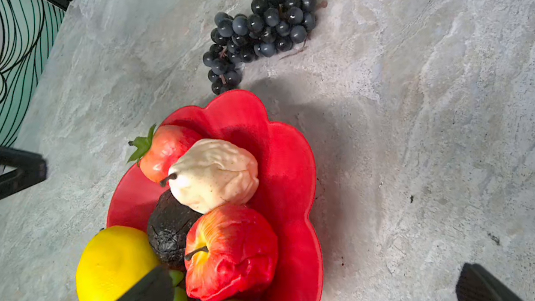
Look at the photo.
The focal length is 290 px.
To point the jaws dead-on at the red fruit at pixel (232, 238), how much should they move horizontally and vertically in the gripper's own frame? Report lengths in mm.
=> Left 60 millimeters, down 86 millimeters
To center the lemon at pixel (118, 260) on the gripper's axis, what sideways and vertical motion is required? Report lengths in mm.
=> Left 168 millimeters, down 128 millimeters
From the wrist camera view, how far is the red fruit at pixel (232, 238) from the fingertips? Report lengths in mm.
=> Around 140 millimeters
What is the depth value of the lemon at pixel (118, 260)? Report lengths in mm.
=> Around 250 millimeters
